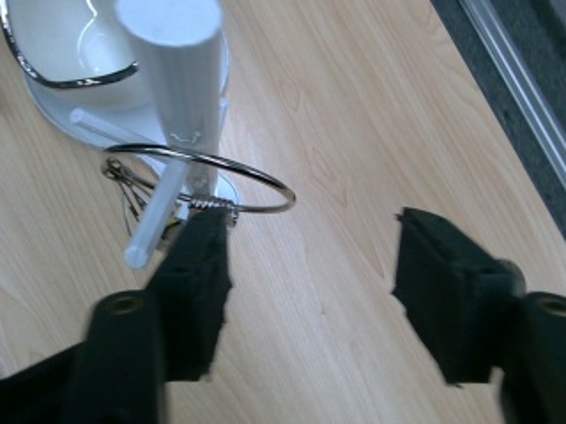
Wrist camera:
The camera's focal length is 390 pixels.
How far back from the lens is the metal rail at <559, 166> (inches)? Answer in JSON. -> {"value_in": 42.7}
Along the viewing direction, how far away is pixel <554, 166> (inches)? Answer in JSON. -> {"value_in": 42.6}
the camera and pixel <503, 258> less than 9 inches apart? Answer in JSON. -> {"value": false}
